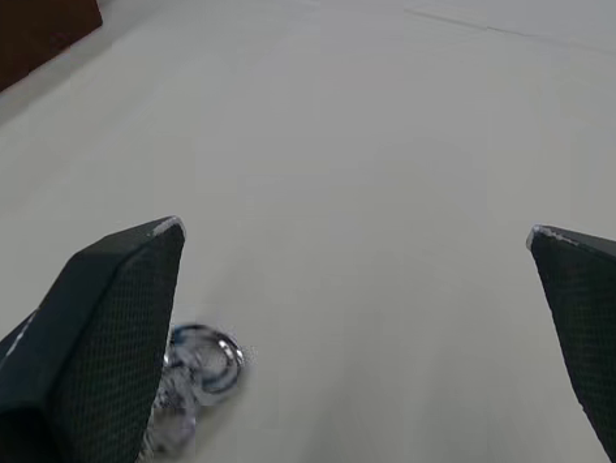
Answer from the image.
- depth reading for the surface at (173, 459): 131 millimetres
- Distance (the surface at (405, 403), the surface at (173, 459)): 60 millimetres
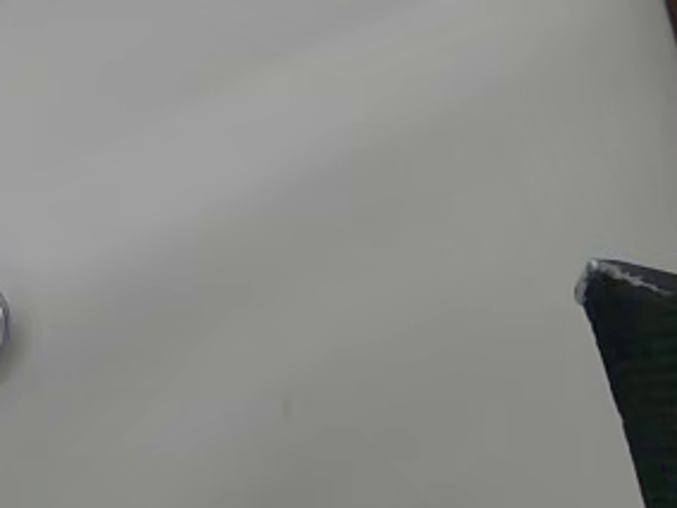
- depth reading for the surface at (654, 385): 94 millimetres
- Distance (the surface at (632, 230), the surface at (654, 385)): 123 millimetres
